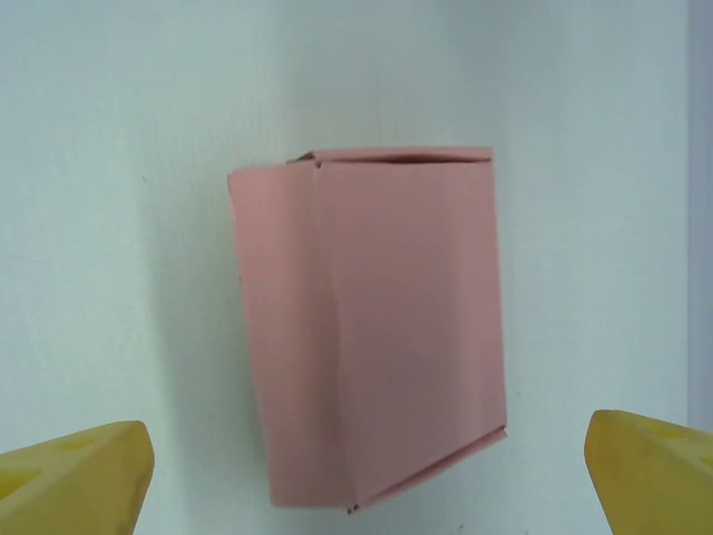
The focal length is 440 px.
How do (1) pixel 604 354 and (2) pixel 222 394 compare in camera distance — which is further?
(1) pixel 604 354

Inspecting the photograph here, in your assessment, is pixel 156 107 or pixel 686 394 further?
pixel 686 394

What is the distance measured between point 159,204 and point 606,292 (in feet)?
1.105

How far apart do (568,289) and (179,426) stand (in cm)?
27.8

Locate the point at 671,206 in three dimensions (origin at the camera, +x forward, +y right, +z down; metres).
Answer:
(0.402, 0.291, -0.056)

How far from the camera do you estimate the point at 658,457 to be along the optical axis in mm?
72

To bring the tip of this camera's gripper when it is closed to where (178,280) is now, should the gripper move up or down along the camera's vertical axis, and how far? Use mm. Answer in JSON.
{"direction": "up", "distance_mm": 30}

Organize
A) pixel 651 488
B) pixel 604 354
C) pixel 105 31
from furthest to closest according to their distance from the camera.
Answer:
1. pixel 604 354
2. pixel 105 31
3. pixel 651 488

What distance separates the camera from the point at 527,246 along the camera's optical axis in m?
0.297

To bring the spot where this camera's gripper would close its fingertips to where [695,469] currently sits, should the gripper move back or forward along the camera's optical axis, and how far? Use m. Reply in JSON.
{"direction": "back", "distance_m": 0.028}

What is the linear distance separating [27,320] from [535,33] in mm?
323

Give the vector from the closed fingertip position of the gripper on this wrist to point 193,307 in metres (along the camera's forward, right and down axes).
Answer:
(0.091, -0.071, -0.019)

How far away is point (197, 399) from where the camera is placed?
0.617ft

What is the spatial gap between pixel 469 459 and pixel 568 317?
0.433 feet

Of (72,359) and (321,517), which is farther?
(321,517)

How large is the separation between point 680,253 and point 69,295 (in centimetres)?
49.2

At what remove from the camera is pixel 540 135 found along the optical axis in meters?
0.297

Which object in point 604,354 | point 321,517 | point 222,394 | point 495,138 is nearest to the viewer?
point 222,394

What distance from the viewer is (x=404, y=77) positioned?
0.769 ft

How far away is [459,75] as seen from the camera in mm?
255

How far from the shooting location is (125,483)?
8.6cm

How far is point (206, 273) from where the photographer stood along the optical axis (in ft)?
0.613

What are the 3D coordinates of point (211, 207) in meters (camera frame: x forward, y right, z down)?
(0.186, -0.063, -0.025)

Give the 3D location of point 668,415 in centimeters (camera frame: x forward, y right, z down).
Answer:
(42.6, 30.7, 14.6)

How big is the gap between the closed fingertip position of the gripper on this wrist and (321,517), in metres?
0.162

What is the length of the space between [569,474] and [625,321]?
136mm

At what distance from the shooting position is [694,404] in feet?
1.496
